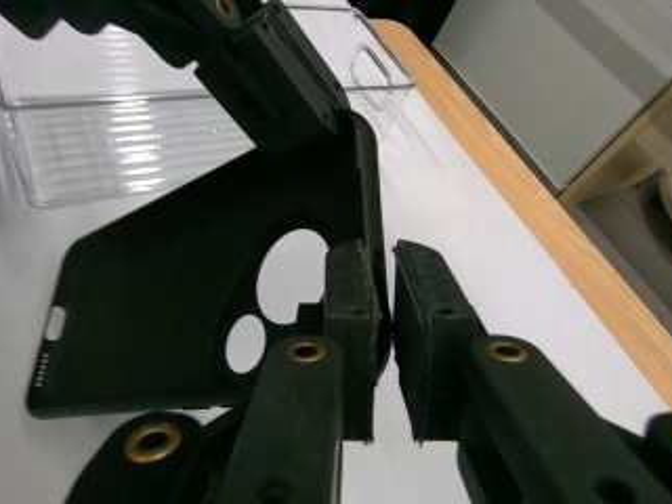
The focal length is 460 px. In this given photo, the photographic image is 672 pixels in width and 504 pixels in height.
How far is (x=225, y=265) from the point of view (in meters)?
0.149

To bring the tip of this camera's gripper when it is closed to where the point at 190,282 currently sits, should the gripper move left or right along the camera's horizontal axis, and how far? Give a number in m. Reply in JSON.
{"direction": "left", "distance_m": 0.060}

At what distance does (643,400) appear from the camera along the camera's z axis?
1.059ft

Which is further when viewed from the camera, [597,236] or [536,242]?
[597,236]

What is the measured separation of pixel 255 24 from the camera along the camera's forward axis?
0.109 metres

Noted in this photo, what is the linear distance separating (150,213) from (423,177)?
25.9 cm

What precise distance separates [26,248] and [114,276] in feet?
0.326

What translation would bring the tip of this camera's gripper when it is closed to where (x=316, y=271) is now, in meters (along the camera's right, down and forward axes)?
(-0.023, 0.007, 0.186)

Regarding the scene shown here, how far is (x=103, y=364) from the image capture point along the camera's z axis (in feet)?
0.558

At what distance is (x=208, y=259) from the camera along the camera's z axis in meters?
0.154

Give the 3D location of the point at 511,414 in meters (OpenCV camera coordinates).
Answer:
(0.022, 0.020, 0.056)

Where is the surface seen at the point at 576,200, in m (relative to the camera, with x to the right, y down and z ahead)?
(0.805, -0.173, 1.514)

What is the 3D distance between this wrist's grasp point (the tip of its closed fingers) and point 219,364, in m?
0.061

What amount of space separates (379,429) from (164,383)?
14.2cm

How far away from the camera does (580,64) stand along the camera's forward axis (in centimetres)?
129.3

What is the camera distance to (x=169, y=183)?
0.300m

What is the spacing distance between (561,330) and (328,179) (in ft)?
0.912

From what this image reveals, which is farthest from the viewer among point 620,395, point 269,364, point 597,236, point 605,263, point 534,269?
point 597,236

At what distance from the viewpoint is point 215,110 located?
0.352 metres

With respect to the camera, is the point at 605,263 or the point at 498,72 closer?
the point at 605,263

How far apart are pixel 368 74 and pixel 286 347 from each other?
1.403 feet

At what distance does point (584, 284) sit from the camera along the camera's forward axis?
408mm

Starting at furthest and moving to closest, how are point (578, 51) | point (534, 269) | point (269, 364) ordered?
1. point (578, 51)
2. point (534, 269)
3. point (269, 364)

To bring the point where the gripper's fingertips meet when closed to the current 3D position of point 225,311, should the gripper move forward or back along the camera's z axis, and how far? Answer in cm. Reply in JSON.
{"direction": "forward", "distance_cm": 3.1}

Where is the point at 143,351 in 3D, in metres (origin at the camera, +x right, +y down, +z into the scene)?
(-0.067, 0.035, 0.158)

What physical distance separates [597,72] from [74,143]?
4.559ft

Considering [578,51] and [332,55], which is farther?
[578,51]
